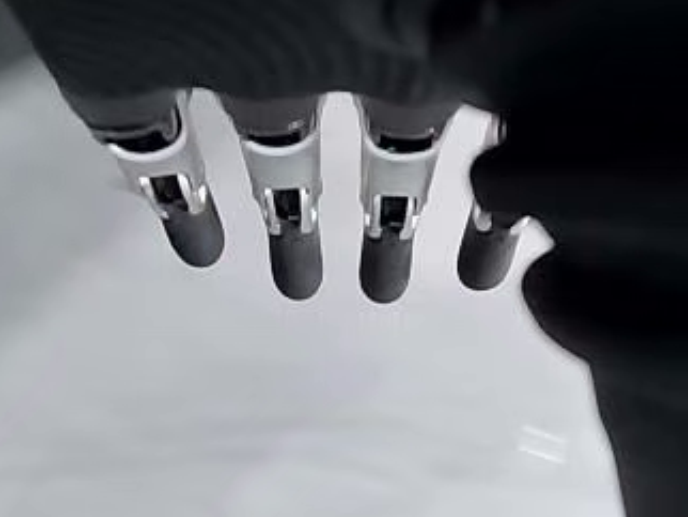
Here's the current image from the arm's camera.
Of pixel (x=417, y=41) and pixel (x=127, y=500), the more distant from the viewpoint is pixel (x=127, y=500).
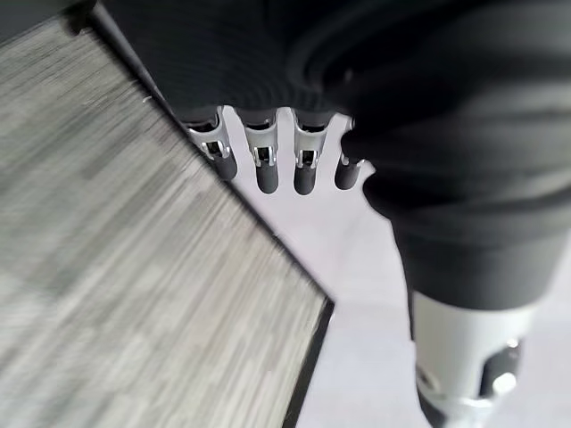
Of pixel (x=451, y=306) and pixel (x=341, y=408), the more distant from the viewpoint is pixel (x=341, y=408).
